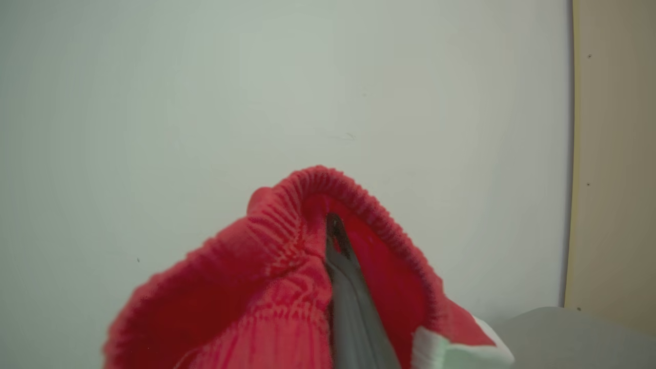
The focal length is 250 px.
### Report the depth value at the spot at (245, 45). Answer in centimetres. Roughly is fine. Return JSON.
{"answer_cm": 48}

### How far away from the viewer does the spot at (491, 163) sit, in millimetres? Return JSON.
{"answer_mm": 690}

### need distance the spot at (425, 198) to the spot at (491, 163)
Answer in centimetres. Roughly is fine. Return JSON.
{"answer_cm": 25}

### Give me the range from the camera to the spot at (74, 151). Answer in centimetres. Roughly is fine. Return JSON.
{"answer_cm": 41}

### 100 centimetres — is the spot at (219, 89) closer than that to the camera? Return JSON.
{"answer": true}

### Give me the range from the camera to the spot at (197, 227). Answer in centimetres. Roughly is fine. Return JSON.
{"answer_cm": 48}

